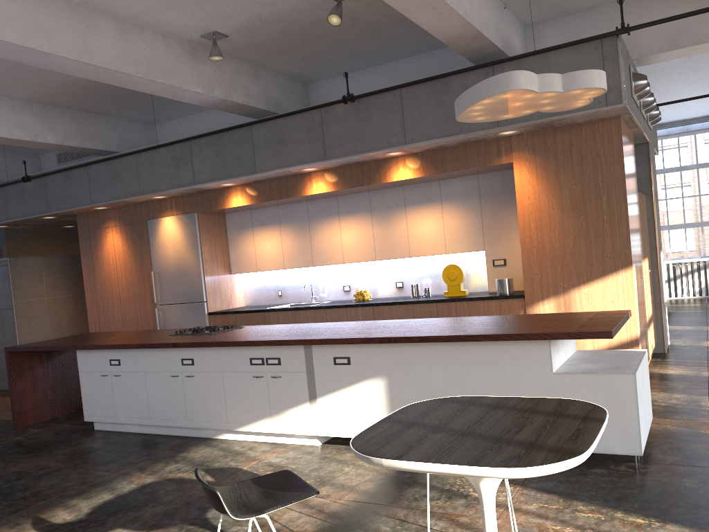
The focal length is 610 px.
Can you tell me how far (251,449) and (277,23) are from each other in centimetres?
407

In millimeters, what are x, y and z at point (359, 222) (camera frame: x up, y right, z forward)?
(735, -272, 7953)

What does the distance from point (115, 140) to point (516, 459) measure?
861 cm

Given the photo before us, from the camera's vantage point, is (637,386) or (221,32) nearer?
(637,386)

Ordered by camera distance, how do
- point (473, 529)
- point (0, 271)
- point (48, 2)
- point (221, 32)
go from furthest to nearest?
point (0, 271), point (221, 32), point (48, 2), point (473, 529)

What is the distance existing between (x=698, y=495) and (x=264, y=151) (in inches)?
222

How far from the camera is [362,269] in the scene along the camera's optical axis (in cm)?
826

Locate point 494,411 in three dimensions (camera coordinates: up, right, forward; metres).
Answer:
(-0.51, 0.44, 2.37)

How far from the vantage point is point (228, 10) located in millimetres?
5638

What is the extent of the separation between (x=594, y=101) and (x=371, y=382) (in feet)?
10.5

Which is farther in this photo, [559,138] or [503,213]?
[503,213]

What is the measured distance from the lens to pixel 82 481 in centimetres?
499

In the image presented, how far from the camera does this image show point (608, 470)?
13.6 ft

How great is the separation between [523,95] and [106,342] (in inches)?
191

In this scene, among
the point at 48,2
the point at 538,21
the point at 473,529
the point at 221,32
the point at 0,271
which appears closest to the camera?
the point at 473,529

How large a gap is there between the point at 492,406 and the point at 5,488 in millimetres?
4504

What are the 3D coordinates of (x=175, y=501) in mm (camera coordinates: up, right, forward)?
(-1569, -1446, 4327)

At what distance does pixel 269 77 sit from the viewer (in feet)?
24.4

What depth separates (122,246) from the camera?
928cm

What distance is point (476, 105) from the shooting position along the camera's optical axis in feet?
15.3

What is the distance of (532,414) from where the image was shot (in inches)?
89.3

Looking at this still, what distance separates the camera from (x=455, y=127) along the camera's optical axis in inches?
243

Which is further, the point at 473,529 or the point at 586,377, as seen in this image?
the point at 586,377
